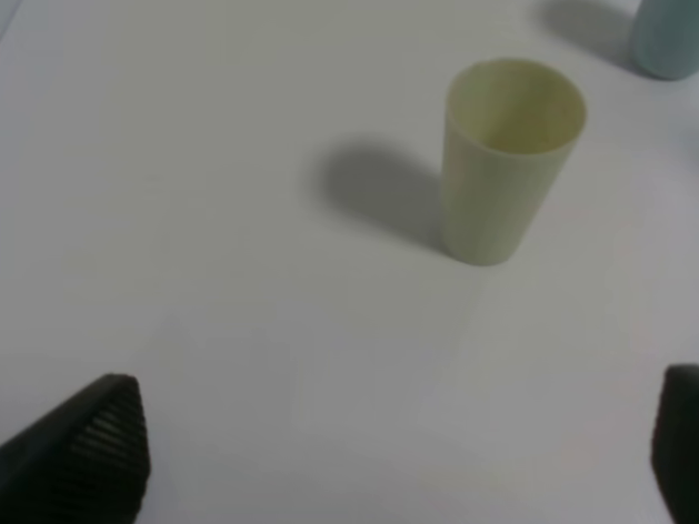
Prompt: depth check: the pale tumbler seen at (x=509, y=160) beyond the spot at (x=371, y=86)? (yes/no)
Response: No.

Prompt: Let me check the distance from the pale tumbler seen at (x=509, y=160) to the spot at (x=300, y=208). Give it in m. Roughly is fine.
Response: 0.14

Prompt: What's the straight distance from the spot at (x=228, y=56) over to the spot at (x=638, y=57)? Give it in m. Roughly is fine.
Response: 0.29

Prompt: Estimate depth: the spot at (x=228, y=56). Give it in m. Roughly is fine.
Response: 0.48

